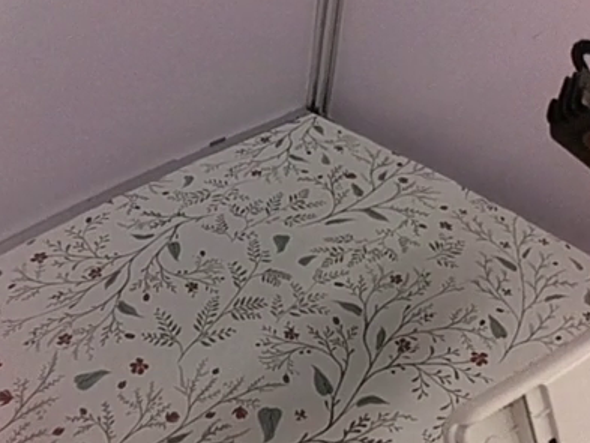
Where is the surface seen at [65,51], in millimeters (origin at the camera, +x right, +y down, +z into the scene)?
(-261, -188, 517)

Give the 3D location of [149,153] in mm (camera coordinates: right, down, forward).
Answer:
(-200, -92, 681)

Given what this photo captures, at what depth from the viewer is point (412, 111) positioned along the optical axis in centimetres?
78.3

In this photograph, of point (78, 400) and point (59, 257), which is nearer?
point (78, 400)

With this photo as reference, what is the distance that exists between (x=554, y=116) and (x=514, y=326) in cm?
36.8

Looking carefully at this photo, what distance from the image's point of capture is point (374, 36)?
2.545 ft

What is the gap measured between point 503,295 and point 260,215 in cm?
29.6

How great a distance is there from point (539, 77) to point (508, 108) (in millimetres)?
69

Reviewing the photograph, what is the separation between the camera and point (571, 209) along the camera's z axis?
2.137ft

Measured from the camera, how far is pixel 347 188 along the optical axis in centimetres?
66.8

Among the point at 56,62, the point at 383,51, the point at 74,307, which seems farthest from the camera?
the point at 383,51

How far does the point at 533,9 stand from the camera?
1.901 ft

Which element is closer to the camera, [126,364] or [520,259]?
[126,364]

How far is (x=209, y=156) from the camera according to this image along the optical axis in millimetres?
711

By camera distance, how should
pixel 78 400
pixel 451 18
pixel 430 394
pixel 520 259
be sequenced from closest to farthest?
1. pixel 78 400
2. pixel 430 394
3. pixel 520 259
4. pixel 451 18

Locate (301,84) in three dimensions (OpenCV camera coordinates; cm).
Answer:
(0.8, -23.3, 85.5)

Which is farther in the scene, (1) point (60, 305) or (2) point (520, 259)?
(2) point (520, 259)

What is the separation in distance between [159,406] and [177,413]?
17 millimetres

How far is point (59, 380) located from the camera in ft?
1.324

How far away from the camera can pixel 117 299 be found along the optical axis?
0.484m

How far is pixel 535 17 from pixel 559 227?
0.303 m

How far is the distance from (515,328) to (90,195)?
1.749ft

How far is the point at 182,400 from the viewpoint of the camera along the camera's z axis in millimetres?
403
